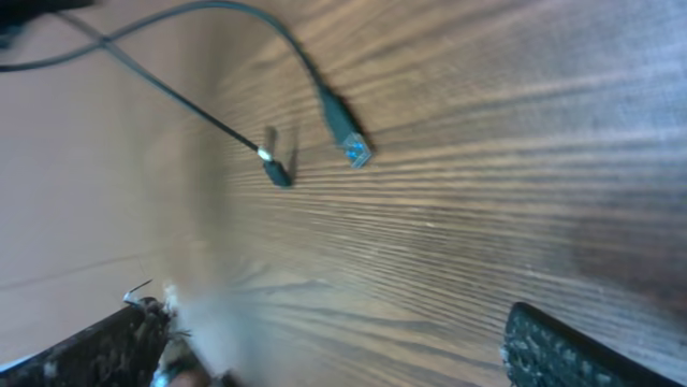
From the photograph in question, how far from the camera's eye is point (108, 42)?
77.7cm

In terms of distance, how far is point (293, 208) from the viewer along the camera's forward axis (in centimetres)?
24.4

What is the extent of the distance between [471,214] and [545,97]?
4.8 centimetres

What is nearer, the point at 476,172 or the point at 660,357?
the point at 660,357

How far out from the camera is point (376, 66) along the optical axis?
0.512ft

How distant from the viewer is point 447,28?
0.125 metres

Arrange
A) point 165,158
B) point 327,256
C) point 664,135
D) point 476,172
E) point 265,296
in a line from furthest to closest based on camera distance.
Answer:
1. point 165,158
2. point 265,296
3. point 327,256
4. point 476,172
5. point 664,135

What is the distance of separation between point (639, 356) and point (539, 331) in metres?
0.043

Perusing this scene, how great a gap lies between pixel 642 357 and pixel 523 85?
3.32 inches

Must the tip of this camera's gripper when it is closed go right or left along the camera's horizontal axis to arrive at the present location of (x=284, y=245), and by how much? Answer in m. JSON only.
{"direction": "left", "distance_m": 0.043}

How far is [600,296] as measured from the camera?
10.2 cm

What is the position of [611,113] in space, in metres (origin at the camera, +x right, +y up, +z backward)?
(0.072, 0.021, -0.092)

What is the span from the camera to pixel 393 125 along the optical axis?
6.08 inches

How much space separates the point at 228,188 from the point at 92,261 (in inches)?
24.00

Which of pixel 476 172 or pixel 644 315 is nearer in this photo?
pixel 644 315

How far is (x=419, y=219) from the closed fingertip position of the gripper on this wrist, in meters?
0.071

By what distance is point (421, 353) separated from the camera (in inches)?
6.62

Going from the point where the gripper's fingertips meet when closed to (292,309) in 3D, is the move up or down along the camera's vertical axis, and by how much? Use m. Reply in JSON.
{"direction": "down", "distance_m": 0.059}

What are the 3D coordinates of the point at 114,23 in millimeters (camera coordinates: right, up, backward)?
(-495, 368, -755)

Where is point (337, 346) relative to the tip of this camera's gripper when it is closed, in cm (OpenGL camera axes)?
(-0.2, -6.9, -13.7)

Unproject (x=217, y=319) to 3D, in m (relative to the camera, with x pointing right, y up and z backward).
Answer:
(-0.176, -0.183, -0.496)

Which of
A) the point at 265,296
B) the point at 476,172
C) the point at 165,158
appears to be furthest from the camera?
the point at 165,158

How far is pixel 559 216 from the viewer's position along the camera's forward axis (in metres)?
0.107

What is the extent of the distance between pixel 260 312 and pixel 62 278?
0.635 metres

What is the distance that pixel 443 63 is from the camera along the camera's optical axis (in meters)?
0.129

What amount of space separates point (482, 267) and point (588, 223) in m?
0.041

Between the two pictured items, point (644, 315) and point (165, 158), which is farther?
point (165, 158)
